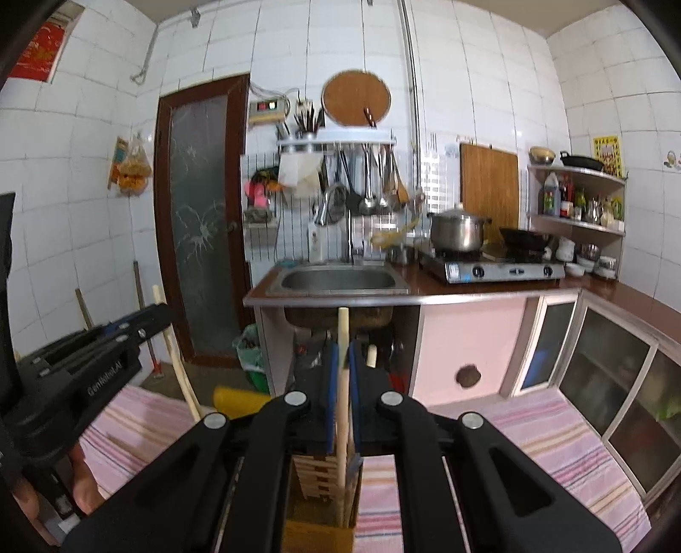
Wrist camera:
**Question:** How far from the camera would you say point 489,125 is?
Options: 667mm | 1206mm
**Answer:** 1206mm

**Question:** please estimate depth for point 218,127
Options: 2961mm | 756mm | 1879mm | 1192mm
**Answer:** 1192mm

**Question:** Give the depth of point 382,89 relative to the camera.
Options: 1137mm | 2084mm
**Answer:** 1137mm

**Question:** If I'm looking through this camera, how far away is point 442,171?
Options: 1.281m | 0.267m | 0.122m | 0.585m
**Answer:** 1.281m

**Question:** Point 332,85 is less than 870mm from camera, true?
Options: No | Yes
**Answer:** No

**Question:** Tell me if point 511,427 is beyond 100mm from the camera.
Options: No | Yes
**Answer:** Yes

